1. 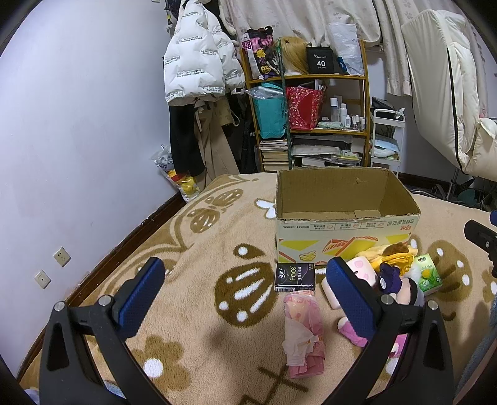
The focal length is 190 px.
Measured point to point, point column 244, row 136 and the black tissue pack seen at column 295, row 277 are 110.2 centimeters apart.
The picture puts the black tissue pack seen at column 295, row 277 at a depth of 27.3 centimeters.
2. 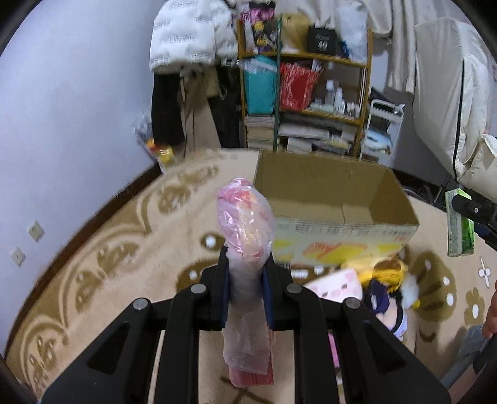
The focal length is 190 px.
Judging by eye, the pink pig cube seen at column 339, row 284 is 19.3 centimeters from the camera.
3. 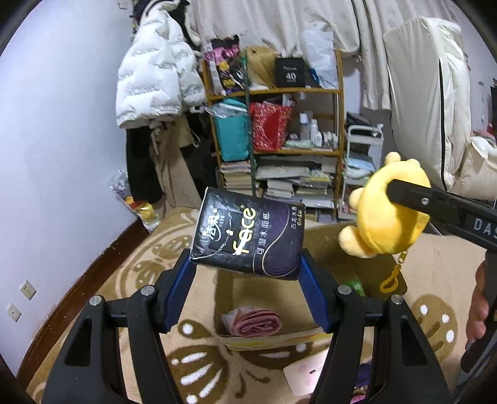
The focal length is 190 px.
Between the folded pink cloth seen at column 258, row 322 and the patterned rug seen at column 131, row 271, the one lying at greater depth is the patterned rug.
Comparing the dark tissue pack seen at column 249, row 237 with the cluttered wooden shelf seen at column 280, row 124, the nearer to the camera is the dark tissue pack.
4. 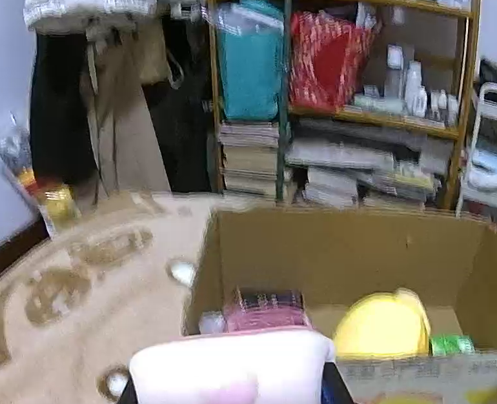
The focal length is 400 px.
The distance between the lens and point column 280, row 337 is 9.7 centimeters.
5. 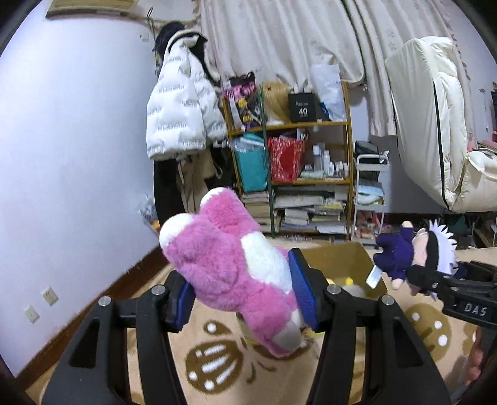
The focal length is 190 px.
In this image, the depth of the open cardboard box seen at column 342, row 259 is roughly 34.6 centimeters.
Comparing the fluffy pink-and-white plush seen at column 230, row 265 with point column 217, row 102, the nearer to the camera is the fluffy pink-and-white plush seen at column 230, row 265.
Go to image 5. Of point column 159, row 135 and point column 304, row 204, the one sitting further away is point column 304, row 204.
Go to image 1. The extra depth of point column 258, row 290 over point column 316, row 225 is 4.6 centimeters.
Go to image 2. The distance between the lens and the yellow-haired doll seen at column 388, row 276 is 18.0 centimeters.
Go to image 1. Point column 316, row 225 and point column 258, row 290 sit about 14.0 centimeters from each other.
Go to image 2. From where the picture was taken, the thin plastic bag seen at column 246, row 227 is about 9.9 centimeters away.
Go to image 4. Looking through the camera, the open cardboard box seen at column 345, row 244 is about 32.1 centimeters away.
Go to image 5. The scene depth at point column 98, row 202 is 87.8 centimeters.
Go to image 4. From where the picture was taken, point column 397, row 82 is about 100.4 centimeters away.
